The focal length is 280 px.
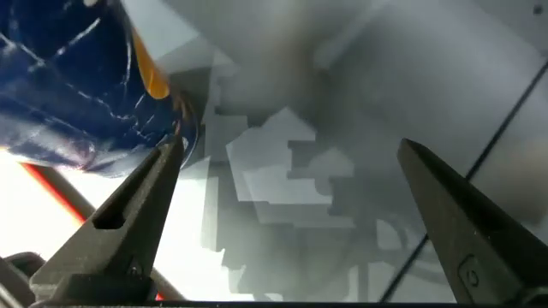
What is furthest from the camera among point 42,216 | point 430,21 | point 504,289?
point 430,21

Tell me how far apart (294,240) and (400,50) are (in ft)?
0.517

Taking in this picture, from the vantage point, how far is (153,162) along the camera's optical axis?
0.323 ft

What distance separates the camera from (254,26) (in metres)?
0.206

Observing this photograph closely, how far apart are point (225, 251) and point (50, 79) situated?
12.8cm

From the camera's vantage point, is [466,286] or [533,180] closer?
[466,286]

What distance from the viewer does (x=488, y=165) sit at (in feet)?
0.623

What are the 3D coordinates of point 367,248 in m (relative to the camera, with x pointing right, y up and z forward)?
(0.056, -0.057, 0.170)

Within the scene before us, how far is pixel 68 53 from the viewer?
0.062m

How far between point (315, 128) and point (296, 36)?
72 mm

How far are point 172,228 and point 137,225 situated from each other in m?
0.093

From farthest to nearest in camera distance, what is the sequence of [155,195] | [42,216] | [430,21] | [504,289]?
[430,21], [42,216], [155,195], [504,289]

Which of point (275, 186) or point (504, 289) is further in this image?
point (275, 186)

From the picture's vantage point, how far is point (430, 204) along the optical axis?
3.78 inches

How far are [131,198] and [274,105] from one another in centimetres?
12.3

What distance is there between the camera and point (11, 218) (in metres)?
0.160

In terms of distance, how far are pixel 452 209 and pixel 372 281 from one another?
101 millimetres

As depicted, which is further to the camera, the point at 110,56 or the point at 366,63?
the point at 366,63

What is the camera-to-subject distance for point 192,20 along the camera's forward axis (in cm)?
20.8

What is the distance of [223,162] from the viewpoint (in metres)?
0.177

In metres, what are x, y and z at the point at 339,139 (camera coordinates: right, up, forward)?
(0.043, 0.011, 0.186)

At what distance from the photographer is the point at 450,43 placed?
0.210 meters

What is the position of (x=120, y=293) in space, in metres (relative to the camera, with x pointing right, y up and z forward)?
(-0.034, -0.030, 0.061)
